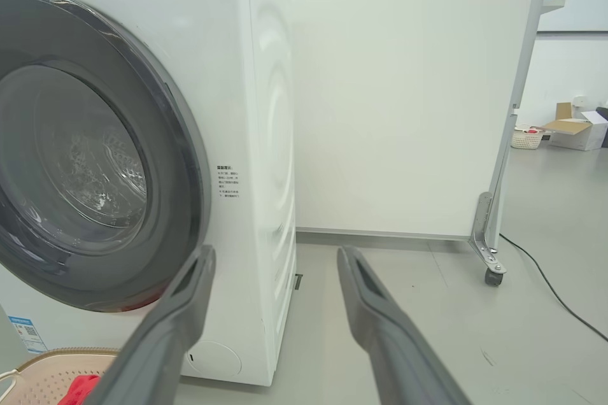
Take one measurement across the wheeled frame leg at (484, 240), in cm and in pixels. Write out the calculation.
Real span: about 26.1 cm
Endpoints: (478, 203), (492, 285)
Span in the image = sqrt((492 - 478)^2 + (285 - 203)^2) = 83 px
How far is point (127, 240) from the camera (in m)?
0.489
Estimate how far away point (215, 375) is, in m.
0.617
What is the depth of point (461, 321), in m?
0.767
